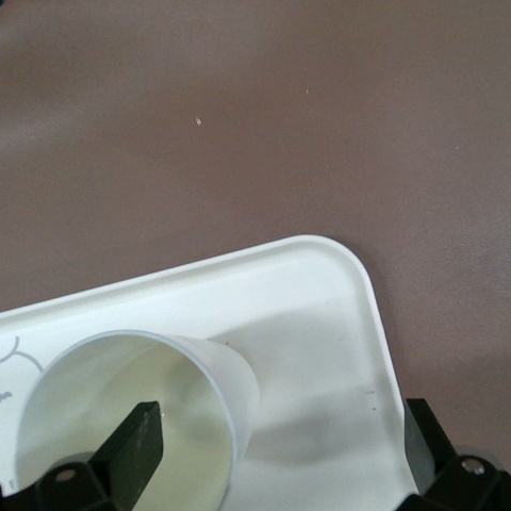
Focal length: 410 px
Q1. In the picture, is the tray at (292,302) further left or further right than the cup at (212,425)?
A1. right

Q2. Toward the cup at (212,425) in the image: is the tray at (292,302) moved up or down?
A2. down

